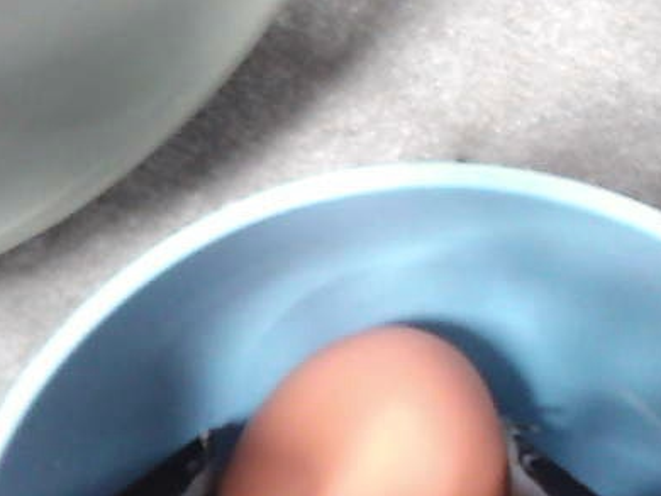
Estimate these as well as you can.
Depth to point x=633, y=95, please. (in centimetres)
15.2
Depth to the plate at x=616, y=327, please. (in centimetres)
11.2
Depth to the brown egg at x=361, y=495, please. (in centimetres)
10.0
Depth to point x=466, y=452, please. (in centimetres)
10.7
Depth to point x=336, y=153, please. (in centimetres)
15.5
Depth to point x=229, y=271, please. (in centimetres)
10.7
